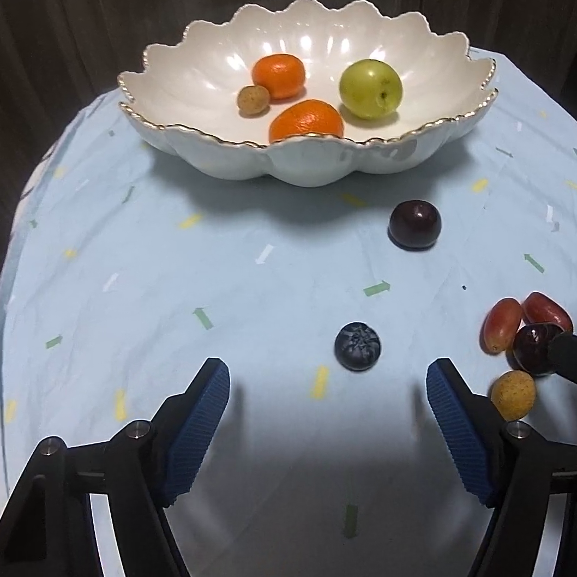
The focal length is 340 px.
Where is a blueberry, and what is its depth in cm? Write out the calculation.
Pixel: (358, 346)
Edge pixels: (340, 330), (374, 364)
Span in pixels = √((374 − 340)² + (364 − 330)²) = 48 px
Real span ≈ 2.2 cm
Distance from the camera = focal length × real span ÷ span in pixels = 340 × 2.2 ÷ 48 = 15.6 cm
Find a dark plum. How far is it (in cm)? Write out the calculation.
Pixel: (414, 224)
Edge pixels: (388, 225), (441, 225)
Span in pixels = 441 − 388 = 53 px
Real span ≈ 2.9 cm
Distance from the camera = focal length × real span ÷ span in pixels = 340 × 2.9 ÷ 53 = 18.6 cm
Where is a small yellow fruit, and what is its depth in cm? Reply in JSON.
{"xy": [513, 394], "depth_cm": 12.3}
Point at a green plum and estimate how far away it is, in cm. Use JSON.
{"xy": [370, 88], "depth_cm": 20.9}
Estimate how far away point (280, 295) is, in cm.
16.7
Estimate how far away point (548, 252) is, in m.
0.182
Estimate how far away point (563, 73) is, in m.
0.534
